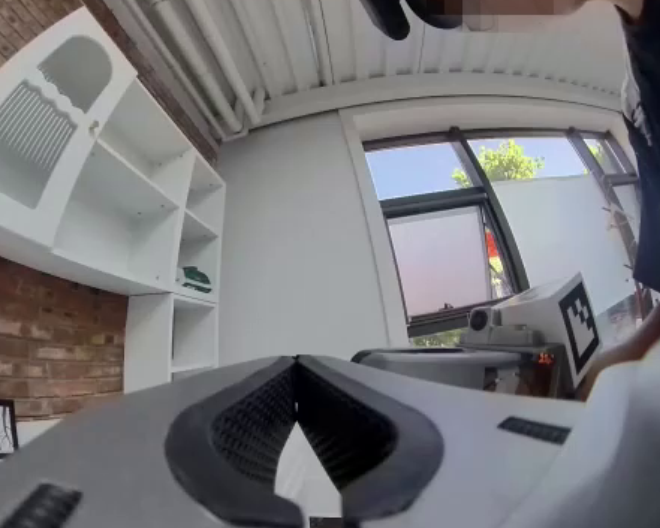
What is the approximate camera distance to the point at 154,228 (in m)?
0.724

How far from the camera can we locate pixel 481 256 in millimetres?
1622

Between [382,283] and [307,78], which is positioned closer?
[382,283]

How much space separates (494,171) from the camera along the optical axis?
180.0cm

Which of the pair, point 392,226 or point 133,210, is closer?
point 133,210

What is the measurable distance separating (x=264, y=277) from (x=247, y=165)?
0.951 meters

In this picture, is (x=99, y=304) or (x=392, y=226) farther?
(x=392, y=226)

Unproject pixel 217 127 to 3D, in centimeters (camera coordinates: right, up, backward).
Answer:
(-84.2, 104.6, -140.7)

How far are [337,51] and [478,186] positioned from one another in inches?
63.28

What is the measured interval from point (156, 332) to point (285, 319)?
70.4 centimetres

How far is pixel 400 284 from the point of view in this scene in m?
1.602

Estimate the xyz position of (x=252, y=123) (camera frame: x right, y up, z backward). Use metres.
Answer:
(-0.568, 1.067, -1.443)

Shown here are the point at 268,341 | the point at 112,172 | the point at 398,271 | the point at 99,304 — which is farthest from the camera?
the point at 398,271

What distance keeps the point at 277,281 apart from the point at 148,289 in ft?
2.491

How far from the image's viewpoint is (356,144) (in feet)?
5.083

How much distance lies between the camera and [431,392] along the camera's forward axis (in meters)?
0.071

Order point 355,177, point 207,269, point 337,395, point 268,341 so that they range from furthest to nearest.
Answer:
1. point 355,177
2. point 268,341
3. point 207,269
4. point 337,395

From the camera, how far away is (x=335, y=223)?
138.3 cm

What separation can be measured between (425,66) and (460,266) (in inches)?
70.57

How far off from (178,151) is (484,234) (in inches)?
83.92

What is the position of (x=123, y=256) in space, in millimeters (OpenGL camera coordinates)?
(-802, 11, -670)

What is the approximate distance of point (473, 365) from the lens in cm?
11.5

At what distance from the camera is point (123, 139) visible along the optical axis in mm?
638
